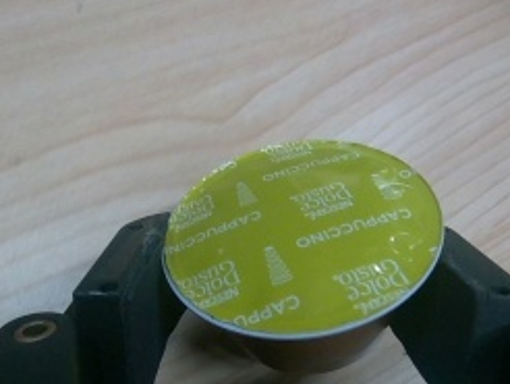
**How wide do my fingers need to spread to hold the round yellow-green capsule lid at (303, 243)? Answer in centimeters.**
5.0

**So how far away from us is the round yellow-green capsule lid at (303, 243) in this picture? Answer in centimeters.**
7.7

